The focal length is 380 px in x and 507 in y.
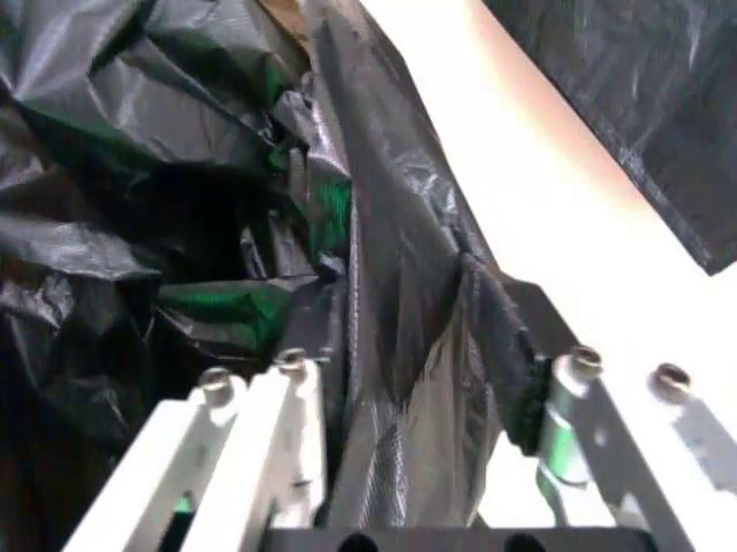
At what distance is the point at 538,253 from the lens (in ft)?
1.175

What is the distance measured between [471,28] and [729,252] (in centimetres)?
22.7

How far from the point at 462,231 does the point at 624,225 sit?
0.267m

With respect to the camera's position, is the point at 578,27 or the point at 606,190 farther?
the point at 606,190

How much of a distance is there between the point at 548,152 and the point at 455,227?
0.255 m

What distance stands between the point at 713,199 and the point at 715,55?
0.068 metres

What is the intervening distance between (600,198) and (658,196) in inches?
2.15

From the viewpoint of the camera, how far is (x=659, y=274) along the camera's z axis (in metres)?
0.305

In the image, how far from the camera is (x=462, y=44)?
334 millimetres

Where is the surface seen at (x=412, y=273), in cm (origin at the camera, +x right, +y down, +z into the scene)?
(1.6, -0.2, 12.0)

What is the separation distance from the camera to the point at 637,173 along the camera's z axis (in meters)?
0.262

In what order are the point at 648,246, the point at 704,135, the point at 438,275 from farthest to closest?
the point at 648,246
the point at 704,135
the point at 438,275

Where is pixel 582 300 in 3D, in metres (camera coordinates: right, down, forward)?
(0.204, 0.015, 0.346)

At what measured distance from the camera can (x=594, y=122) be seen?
263 millimetres

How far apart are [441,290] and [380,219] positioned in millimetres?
26

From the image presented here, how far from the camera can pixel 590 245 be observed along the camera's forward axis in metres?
0.328

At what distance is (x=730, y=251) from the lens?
0.806 feet

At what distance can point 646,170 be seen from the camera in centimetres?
25.8

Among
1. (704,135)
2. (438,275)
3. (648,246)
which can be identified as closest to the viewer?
(438,275)

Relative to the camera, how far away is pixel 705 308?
29.4cm

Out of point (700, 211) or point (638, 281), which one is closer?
point (700, 211)

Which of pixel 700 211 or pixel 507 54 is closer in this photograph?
pixel 700 211

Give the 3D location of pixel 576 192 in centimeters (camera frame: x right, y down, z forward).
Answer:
(18.5, -5.7, 32.3)
